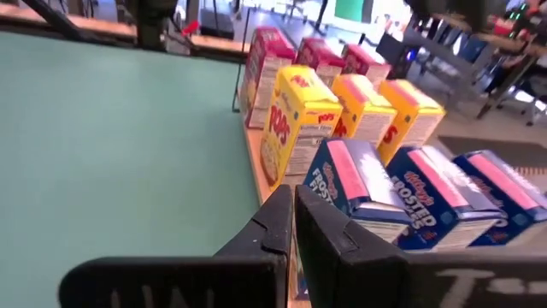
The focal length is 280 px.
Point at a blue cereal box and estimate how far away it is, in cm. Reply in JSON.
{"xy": [348, 179], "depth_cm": 17.2}
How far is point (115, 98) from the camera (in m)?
0.459
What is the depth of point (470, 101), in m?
3.362
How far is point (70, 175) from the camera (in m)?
0.324
